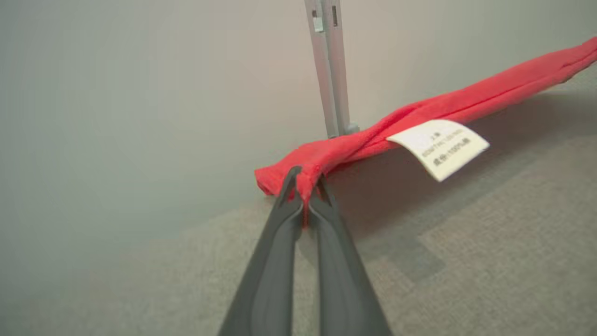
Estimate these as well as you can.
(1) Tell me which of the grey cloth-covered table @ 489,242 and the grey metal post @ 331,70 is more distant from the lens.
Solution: The grey metal post.
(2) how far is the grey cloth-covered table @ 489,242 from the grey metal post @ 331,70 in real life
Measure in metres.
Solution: 0.41m.
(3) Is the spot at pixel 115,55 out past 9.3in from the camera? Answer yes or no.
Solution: Yes.
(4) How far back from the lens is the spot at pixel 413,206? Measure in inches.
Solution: 7in.
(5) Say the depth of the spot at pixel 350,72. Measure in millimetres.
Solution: 493mm.
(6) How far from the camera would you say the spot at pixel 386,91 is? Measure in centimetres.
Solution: 55cm.
